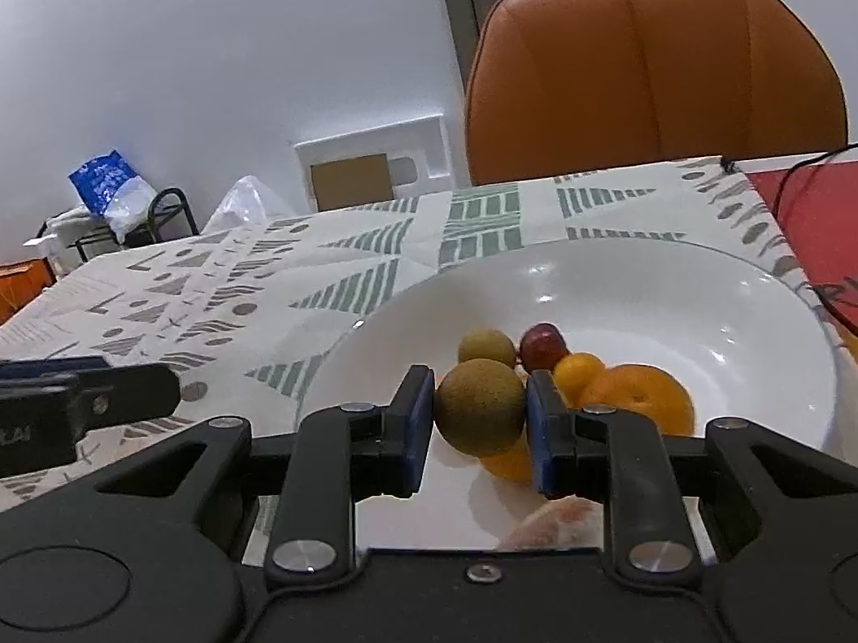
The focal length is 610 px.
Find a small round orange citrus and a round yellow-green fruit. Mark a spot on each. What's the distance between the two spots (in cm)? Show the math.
Small round orange citrus: at (636, 387), depth ~ 19.7 cm
Round yellow-green fruit: at (482, 394), depth ~ 12.0 cm
Difference across the image ~ 5.5 cm
Depth difference = 19.7 - 12.0 = 7.7 cm
Total distance = sqrt(difference across the image**2 + depth difference**2) = sqrt(5.5**2 + 7.7**2) = 9.5 cm
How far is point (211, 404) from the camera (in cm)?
29.6
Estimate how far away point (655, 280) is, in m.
0.281
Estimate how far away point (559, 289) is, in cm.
30.0
